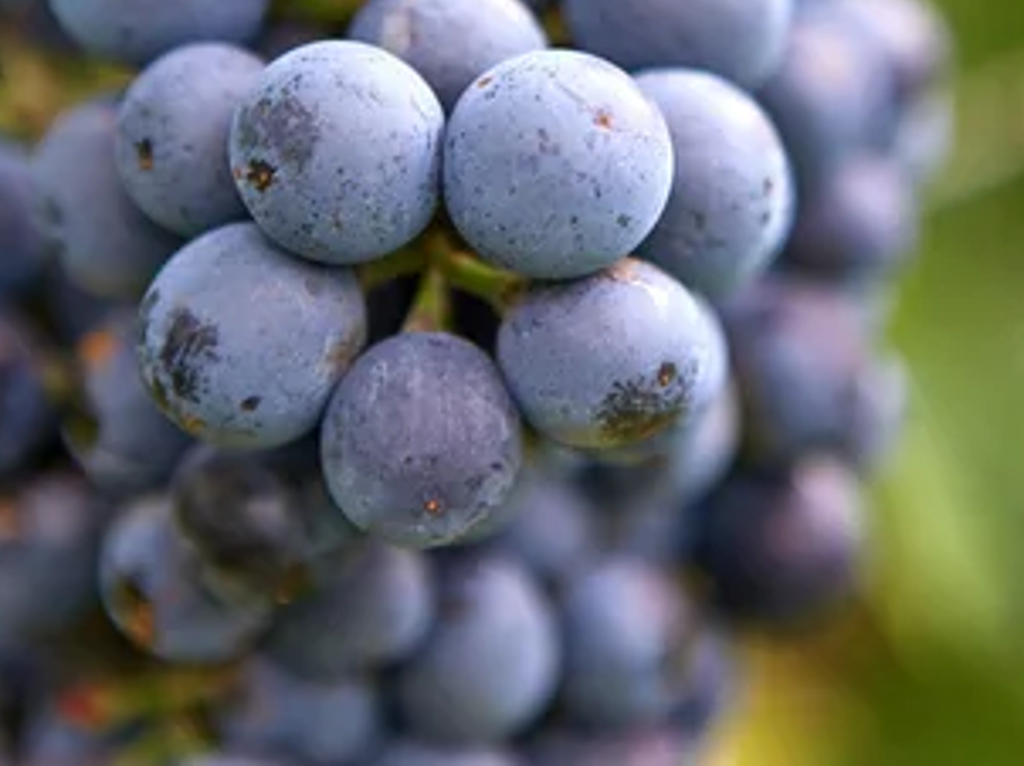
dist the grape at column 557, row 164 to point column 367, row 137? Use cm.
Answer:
1.1 cm.
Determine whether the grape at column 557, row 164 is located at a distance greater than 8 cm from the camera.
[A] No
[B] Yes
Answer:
B
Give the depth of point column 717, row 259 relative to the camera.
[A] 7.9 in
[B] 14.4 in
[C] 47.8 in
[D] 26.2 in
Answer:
A
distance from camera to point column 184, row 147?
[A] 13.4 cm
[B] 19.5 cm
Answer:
B
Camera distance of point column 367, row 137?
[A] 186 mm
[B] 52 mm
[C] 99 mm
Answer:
A
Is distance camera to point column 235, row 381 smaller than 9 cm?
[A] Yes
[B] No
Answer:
B
